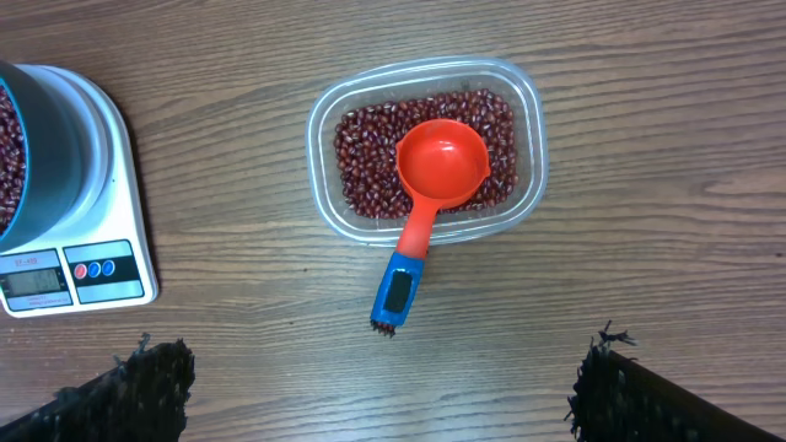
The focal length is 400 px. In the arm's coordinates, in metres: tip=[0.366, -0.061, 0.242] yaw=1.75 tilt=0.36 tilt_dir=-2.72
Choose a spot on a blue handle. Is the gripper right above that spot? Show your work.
Blue handle: pixel (397, 290)
Going straight down, the gripper lands at: (414, 252)
Offset right in the image ≈ -0.010 m
Offset up in the image ≈ -0.024 m
Image right, in the arm's axes = (cos(yaw), sin(yaw)) = (cos(1.75), sin(1.75)) = (-0.178, 0.984)
Image up, in the arm's axes = (-sin(yaw), cos(yaw)) = (-0.984, -0.178)
Move = offset right × image right + offset up × image up = -0.010 × (-0.178, 0.984) + (-0.024) × (-0.984, -0.178) = (0.025, -0.006) m
Goal = tip + move = (0.366, -0.061) + (0.025, -0.006) = (0.391, -0.067) m
Length of the move = √(0.025² + (-0.006)²) = 0.026 m
Lined up (within 0.02 m)? 0.026 ≥ 0.02, so no
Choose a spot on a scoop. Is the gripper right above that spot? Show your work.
Scoop: pixel (443, 154)
Going straight down, the gripper lands at: (414, 252)
Offset right in the image ≈ 0.019 m
Offset up in the image ≈ 0.067 m
Image right, in the arm's axes = (cos(yaw), sin(yaw)) = (cos(1.75), sin(1.75)) = (-0.178, 0.984)
Image up, in the arm's axes = (-sin(yaw), cos(yaw)) = (-0.984, -0.178)
Move = offset right × image right + offset up × image up = 0.019 × (-0.178, 0.984) + 0.067 × (-0.984, -0.178) = (-0.069, 0.007) m
Goal = tip + move = (0.366, -0.061) + (-0.069, 0.007) = (0.297, -0.054) m
Length of the move = √((-0.069)² + 0.007²) = 0.069 m
Lined up (within 0.02 m)? 0.069 ≥ 0.02, so no
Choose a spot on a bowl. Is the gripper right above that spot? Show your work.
Bowl: pixel (408, 80)
Going straight down, the gripper lands at: (414, 252)
Offset right in the image ≈ -0.006 m
Offset up in the image ≈ 0.115 m
Image right, in the arm's axes = (cos(yaw), sin(yaw)) = (cos(1.75), sin(1.75)) = (-0.178, 0.984)
Image up, in the arm's axes = (-sin(yaw), cos(yaw)) = (-0.984, -0.178)
Move = offset right × image right + offset up × image up = -0.006 × (-0.178, 0.984) + 0.115 × (-0.984, -0.178) = (-0.112, -0.026) m
Goal = tip + move = (0.366, -0.061) + (-0.112, -0.026) = (0.254, -0.087) m
Length of the move = √((-0.112)² + (-0.026)²) = 0.115 m
Lined up (within 0.02 m)? 0.115 ≥ 0.02, so no
